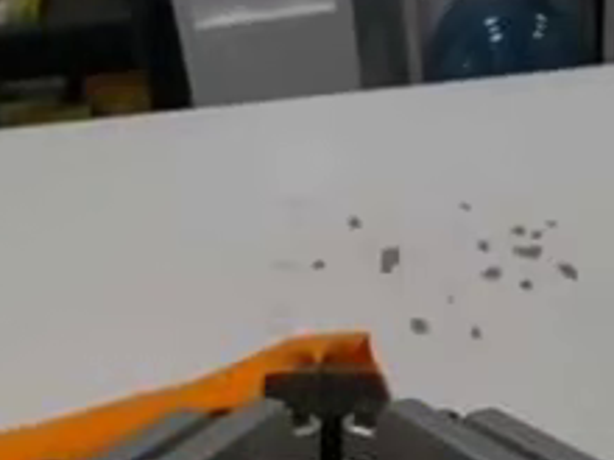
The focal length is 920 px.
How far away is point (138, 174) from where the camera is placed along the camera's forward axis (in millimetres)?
462

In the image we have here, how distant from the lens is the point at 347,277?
0.372m

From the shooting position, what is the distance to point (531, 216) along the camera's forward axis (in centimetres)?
38.9

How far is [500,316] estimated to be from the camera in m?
0.341

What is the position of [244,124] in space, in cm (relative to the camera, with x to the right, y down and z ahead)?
(-3.4, -5.7, 48.9)

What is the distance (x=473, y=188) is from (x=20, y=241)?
8.28 inches

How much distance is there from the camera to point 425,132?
0.457m

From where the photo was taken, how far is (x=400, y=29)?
73.61 inches

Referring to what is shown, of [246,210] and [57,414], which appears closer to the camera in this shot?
[57,414]

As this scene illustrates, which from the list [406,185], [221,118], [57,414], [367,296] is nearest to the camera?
[57,414]

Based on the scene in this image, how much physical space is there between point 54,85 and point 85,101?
3.05 inches

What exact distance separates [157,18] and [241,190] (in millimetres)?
1378

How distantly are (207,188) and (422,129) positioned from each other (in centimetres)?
11.2

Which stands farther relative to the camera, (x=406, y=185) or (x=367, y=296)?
(x=406, y=185)

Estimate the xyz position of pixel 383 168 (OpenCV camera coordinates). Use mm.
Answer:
(36, -30, 435)

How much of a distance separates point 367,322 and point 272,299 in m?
0.041

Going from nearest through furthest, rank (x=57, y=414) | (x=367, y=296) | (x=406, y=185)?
(x=57, y=414) < (x=367, y=296) < (x=406, y=185)

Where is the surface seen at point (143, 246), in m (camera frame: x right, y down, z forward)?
(-0.073, 0.007, 0.408)

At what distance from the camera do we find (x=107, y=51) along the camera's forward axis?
1883mm

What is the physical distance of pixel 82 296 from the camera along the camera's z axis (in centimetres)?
38.5

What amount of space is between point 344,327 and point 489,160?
0.127 metres

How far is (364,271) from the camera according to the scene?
14.71 inches

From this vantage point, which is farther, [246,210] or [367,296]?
[246,210]
